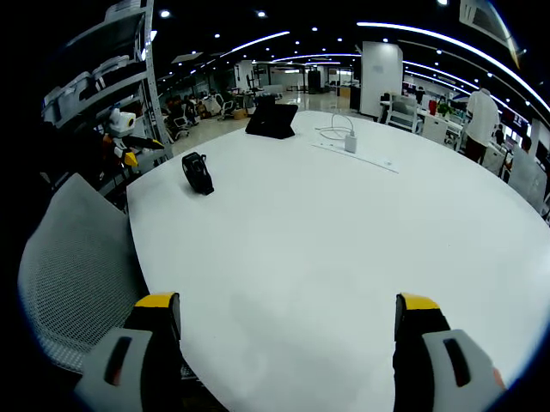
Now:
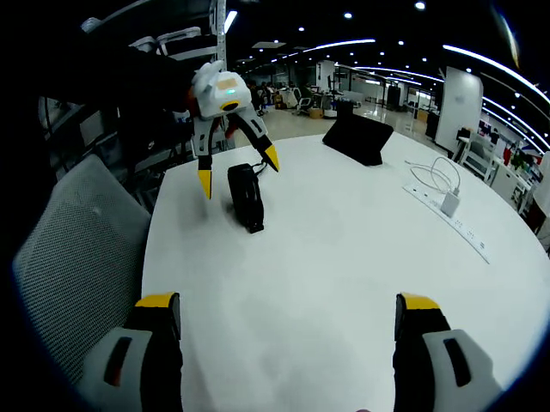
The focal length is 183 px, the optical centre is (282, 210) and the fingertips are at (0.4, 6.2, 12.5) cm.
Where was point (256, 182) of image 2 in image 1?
[203, 161]
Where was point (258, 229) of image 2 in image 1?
[210, 191]
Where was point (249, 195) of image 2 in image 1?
[200, 169]
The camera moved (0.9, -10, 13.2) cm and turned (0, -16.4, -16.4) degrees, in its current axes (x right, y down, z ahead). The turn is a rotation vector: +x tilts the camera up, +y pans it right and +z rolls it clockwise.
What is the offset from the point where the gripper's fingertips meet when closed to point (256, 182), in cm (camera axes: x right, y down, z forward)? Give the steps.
Match in image 1: (203, 161)
Lens distortion: too large to triangulate
Depth by eye ≈ 27.8 cm
Right of the camera ≈ -4.0 cm
Down from the camera ≈ -4.4 cm
Offset = (right, down, depth) - fingertips = (-4.0, -4.4, 27.8) - (0.4, 6.2, 12.5) = (-4.4, -10.6, 15.3) cm
Is that point where the fingertips would close? no
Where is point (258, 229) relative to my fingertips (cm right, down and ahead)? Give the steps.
Match in image 1: (210, 191)
Lens distortion: too large to triangulate
Depth by eye ≈ 29.3 cm
Right of the camera = (x - centre x) * depth / focal length = (258 - 282) * 29.3 / 183 = -3.8 cm
Down from the camera = (y - centre y) * depth / focal length = (229 - 210) * 29.3 / 183 = 3.0 cm
Offset = (right, down, depth) - fingertips = (-3.8, 3.0, 29.3) - (0.4, 6.2, 12.5) = (-4.2, -3.2, 16.8) cm
Is that point where the fingertips would close? no
